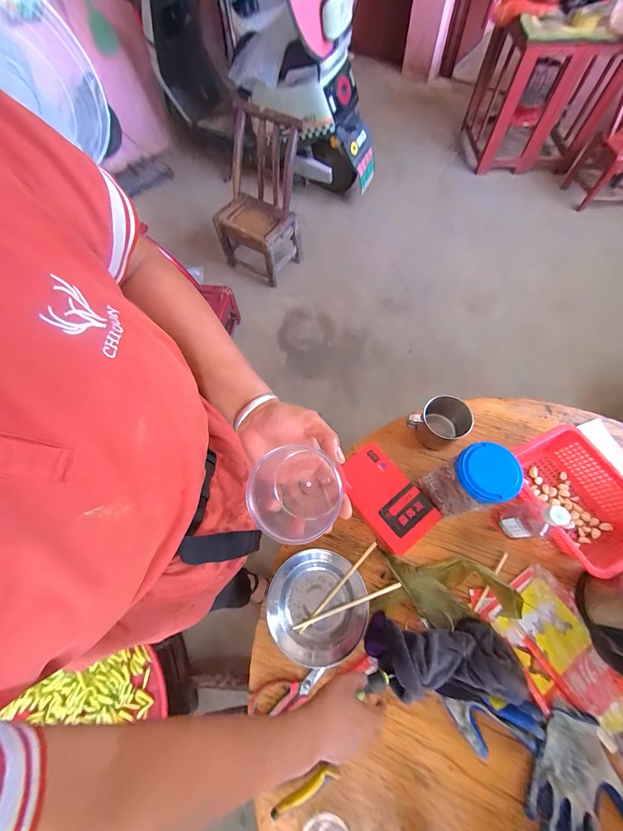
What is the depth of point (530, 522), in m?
0.546
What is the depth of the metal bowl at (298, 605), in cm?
59.5
